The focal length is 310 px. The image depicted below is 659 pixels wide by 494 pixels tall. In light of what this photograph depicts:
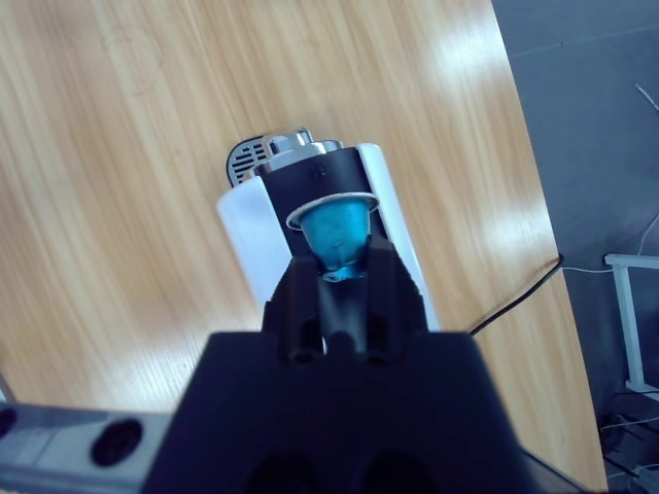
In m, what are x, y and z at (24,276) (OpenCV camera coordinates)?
(-0.307, 0.014, 0.290)

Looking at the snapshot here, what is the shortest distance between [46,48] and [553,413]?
0.783 m

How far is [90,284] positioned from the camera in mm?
306

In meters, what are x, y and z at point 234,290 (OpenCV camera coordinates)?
(-0.116, 0.032, 0.342)

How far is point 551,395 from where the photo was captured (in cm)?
46.4

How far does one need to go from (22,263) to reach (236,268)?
0.201 meters

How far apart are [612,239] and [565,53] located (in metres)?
0.897

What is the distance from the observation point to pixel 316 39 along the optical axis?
13.64 inches

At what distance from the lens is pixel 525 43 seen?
1.283m

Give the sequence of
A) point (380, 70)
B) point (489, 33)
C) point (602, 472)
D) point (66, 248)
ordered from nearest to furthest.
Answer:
1. point (66, 248)
2. point (380, 70)
3. point (489, 33)
4. point (602, 472)

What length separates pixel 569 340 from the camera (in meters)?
0.467

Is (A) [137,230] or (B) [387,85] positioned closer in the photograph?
(A) [137,230]

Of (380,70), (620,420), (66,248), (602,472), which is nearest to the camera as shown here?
(66,248)

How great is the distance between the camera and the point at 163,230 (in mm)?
320

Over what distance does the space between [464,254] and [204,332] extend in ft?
1.112

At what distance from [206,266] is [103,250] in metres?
0.098

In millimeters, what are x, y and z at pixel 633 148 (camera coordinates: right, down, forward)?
(1471, -564, 1477)

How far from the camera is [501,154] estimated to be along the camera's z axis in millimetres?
418

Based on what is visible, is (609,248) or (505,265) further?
(609,248)

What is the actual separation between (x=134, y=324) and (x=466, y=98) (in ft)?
1.575

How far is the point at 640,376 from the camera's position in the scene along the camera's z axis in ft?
4.941

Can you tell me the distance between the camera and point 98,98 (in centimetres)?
29.8

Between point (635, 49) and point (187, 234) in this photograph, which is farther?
point (635, 49)
